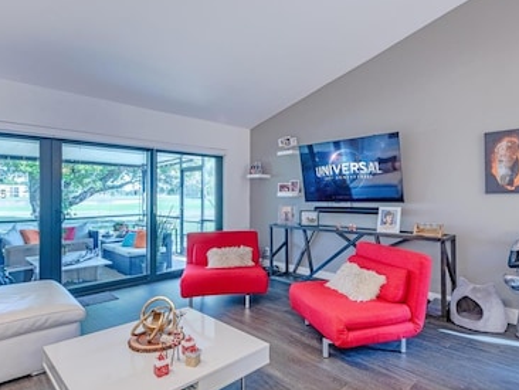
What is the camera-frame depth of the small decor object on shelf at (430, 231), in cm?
342.3
